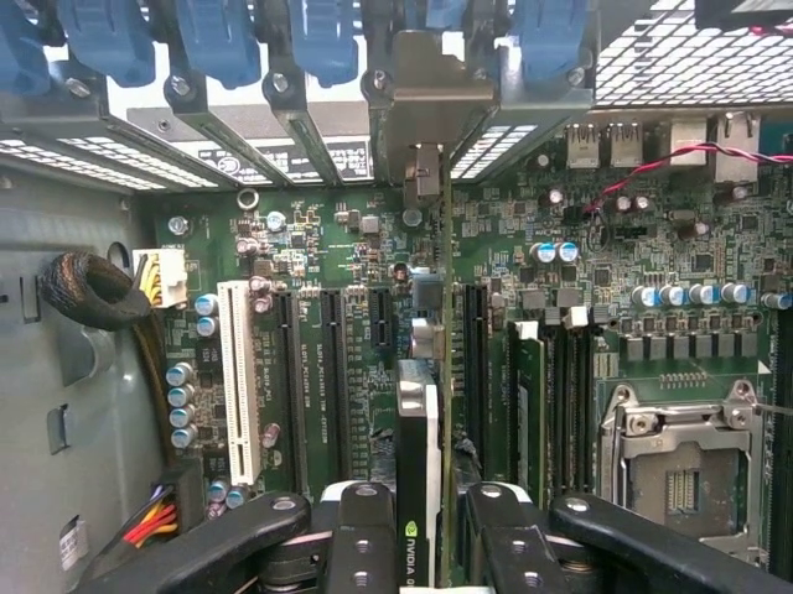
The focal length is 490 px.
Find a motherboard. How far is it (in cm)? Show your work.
Location: (615, 331)
Edge pixels: (186, 309), (777, 364)
Span in the image = sqrt((777 - 186)^2 + (364 - 309)^2) = 594 px
Physical span: about 26.6 cm
Depth = focal length * physical span / span in the image = 490 * 26.6 / 594 = 21.9 cm
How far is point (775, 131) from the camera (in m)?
0.203
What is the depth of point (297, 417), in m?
0.215
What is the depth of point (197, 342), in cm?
21.1
